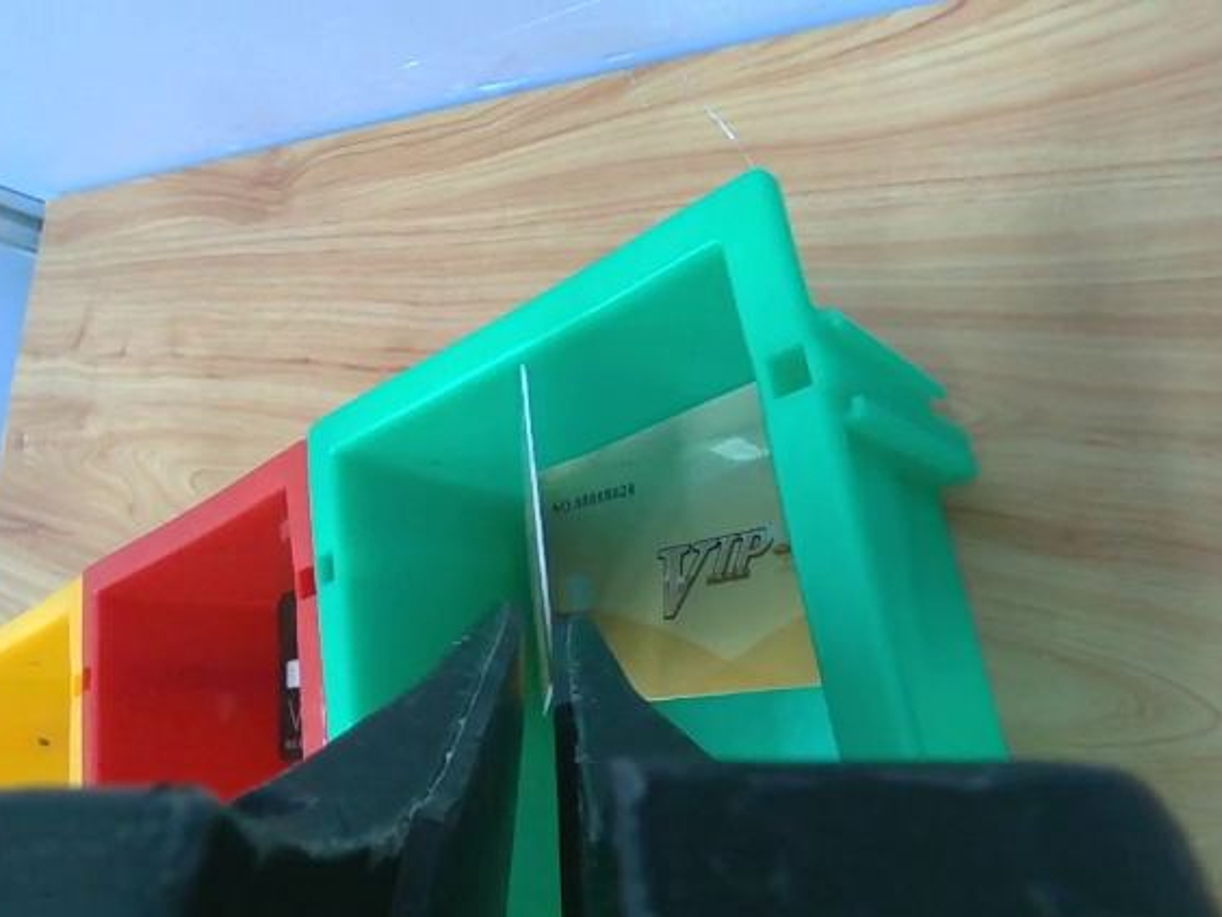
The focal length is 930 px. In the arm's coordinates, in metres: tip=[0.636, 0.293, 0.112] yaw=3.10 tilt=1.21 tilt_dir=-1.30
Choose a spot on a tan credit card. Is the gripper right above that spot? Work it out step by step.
Tan credit card: at (668, 547)
Where the gripper would land: (725, 650)
Gap right in the picture ≈ -0.012 m
Gap up in the picture ≈ 0.023 m
Picture right, in the arm's axes = (cos(yaw), sin(yaw)) = (cos(3.10), sin(3.10)) = (-0.999, 0.042)
Picture up, in the arm's axes = (-sin(yaw), cos(yaw)) = (-0.042, -0.999)
Move = gap right * picture right + gap up * picture up = -0.012 * (-0.999, 0.042) + 0.023 * (-0.042, -0.999) = (0.011, -0.023) m
New position = tip + move = (0.636, 0.293) + (0.011, -0.023) = (0.647, 0.270) m
Distance to move = sqrt(0.011^2 + (-0.023)^2) = 0.025 m
Lined up (within 0.02 m)? 0.025 >= 0.02, so no
